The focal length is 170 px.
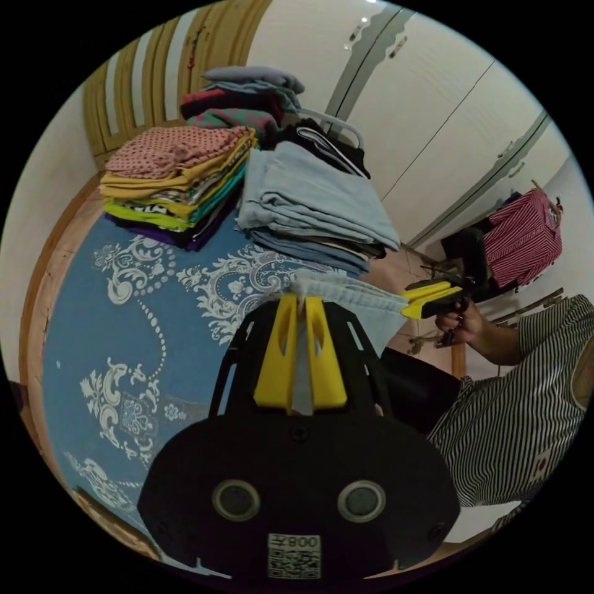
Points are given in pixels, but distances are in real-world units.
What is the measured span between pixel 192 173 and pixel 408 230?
2016mm

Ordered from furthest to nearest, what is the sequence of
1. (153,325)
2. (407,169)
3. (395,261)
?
(395,261)
(407,169)
(153,325)

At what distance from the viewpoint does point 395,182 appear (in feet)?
3.67

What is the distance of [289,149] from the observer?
42.5cm

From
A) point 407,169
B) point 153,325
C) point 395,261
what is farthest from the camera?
point 395,261

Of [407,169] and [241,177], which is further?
[407,169]

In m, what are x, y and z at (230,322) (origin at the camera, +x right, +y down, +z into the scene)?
(-0.202, 0.052, 0.471)

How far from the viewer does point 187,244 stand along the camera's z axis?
458mm

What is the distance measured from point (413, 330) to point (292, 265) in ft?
5.35

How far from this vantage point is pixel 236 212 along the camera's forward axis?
586 millimetres

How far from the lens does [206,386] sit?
39.9 centimetres

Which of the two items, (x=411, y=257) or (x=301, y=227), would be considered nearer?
(x=301, y=227)

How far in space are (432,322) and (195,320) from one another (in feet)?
7.56

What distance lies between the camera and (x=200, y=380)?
0.40 metres

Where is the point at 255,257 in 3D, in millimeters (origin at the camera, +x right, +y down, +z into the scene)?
(-153, -157, 556)

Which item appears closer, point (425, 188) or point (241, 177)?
point (241, 177)

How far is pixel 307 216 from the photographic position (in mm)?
410

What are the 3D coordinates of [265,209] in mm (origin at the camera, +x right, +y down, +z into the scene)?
(-87, -232, 385)

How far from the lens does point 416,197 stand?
118.5 centimetres

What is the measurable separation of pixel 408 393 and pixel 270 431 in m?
0.59

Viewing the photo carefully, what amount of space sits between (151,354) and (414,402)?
2.664ft

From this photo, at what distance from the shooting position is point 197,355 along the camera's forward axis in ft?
1.37

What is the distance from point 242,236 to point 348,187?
43.4 centimetres
